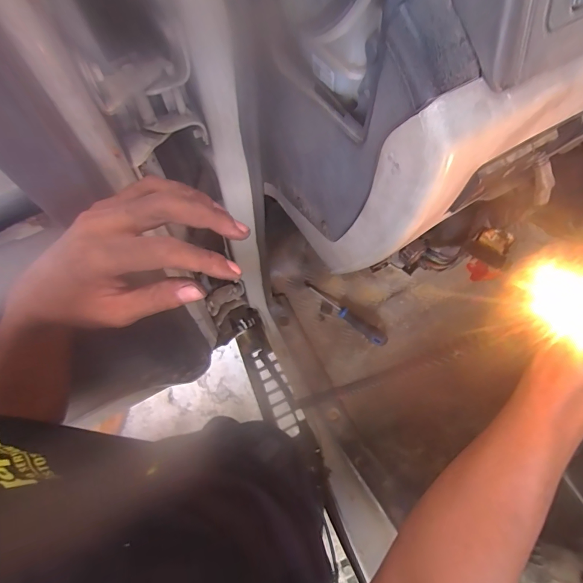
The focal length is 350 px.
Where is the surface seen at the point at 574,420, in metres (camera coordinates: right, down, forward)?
(0.212, 0.097, 0.266)

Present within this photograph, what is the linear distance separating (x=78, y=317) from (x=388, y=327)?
624mm

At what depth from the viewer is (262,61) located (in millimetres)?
284

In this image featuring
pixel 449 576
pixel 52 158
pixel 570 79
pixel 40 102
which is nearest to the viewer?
pixel 570 79

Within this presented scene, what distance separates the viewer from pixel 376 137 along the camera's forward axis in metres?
0.213

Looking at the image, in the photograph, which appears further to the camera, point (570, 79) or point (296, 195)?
point (296, 195)

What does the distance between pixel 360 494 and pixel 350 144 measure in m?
0.552

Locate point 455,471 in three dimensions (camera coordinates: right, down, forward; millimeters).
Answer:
(139, 154, 302)

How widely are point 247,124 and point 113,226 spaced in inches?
7.68

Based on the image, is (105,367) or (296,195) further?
(105,367)

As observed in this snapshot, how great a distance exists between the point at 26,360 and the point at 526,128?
1.348 feet

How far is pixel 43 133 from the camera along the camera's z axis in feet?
0.735

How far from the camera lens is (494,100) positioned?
17.9 cm

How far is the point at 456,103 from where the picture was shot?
0.173 meters

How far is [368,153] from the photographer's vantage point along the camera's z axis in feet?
0.745

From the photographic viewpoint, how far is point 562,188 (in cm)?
38.4

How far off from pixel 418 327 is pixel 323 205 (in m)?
0.520

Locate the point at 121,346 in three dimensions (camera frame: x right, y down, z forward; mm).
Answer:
(-217, 71, 454)

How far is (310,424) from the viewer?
0.727 m

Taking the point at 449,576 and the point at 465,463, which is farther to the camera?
the point at 465,463

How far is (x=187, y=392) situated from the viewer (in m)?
1.516

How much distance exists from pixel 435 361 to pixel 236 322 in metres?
0.455

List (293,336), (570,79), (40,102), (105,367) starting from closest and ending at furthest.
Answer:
(570,79)
(40,102)
(105,367)
(293,336)
